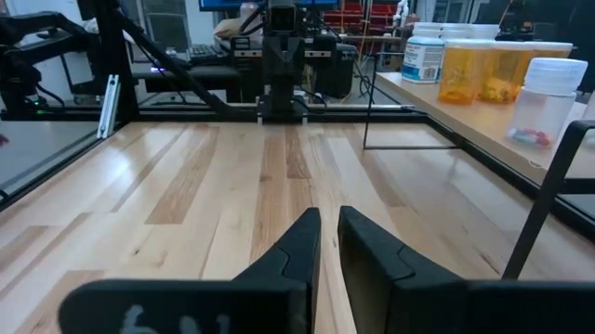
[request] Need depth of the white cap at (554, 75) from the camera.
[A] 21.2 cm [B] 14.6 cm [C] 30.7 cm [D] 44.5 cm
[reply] [A]
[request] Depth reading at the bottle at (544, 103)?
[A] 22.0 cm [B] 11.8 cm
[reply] [A]
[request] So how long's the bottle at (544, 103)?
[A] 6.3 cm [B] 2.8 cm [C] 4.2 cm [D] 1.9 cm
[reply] [A]
